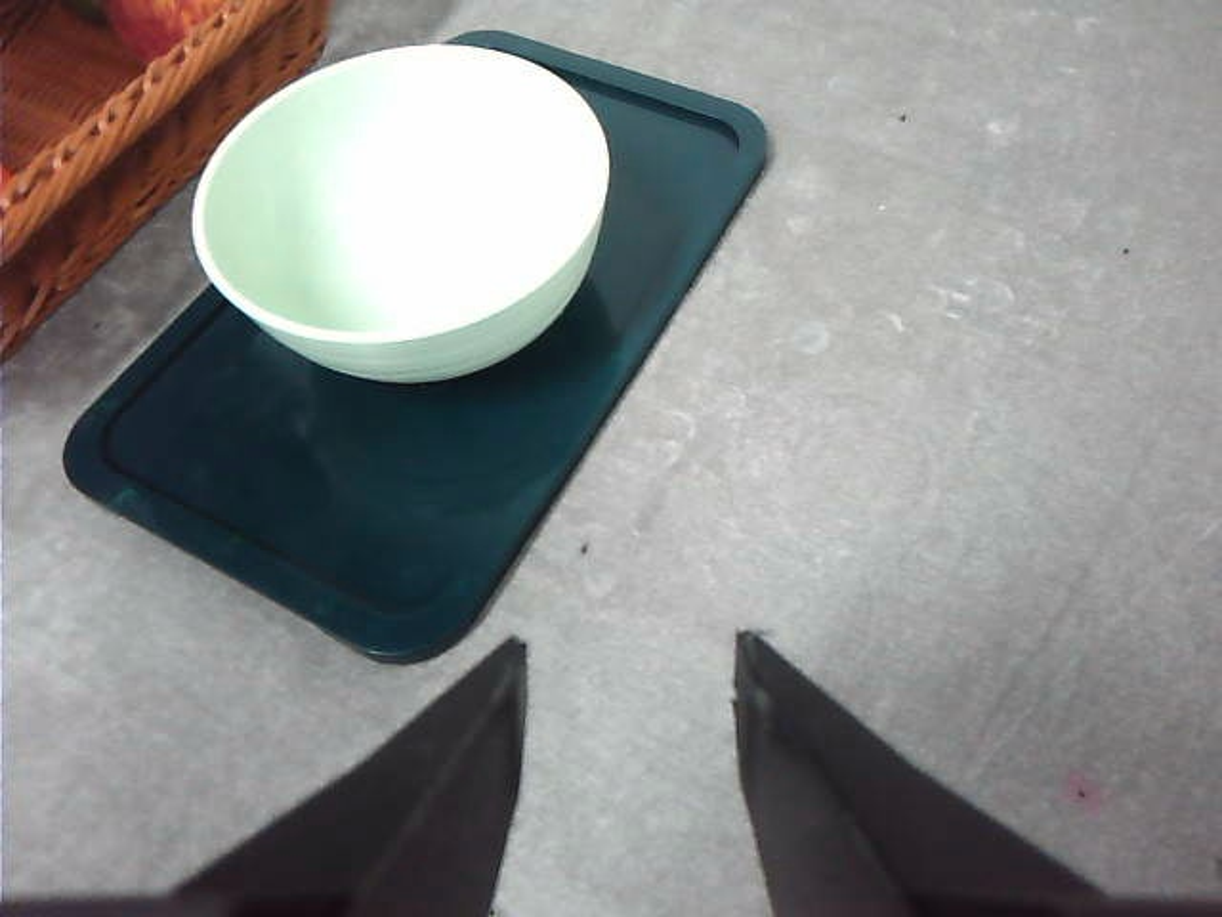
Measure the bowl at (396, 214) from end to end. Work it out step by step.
True size: about 12.4 cm
Edge pixels: (193, 213), (600, 213)
Size in the image = 600 - 193 = 407 px
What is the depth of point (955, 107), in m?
0.374
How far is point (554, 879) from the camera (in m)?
0.233
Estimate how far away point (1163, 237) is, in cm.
33.4
